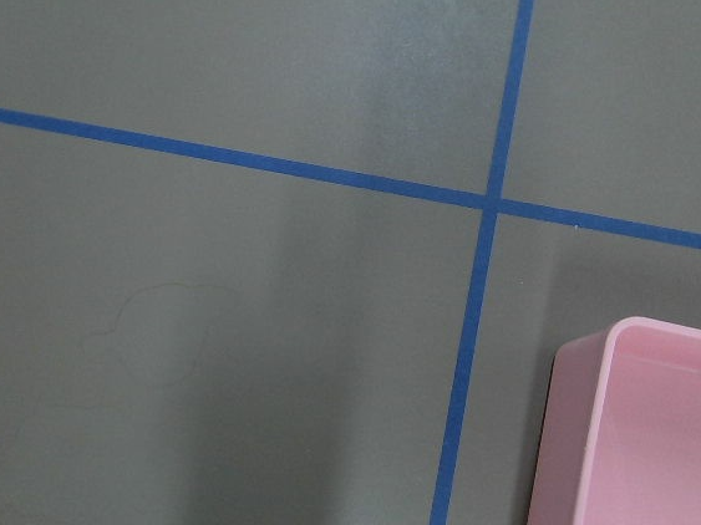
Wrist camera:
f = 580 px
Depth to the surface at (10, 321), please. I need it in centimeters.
From the lens, the surface at (10, 321) is about 38.5cm away.

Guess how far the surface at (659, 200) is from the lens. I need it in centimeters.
The distance from the camera to the surface at (659, 200) is 38.4cm.

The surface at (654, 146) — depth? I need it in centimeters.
From where the picture was taken, the surface at (654, 146) is about 39.0cm away.

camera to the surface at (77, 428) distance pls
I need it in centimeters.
The distance between the lens and the surface at (77, 428) is 37.3cm.

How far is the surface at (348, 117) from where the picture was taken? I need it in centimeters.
The depth at the surface at (348, 117) is 40.0cm.

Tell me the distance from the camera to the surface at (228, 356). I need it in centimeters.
The surface at (228, 356) sits 37.7cm from the camera.

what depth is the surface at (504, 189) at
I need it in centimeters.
In this image, the depth of the surface at (504, 189) is roughly 38.8cm.

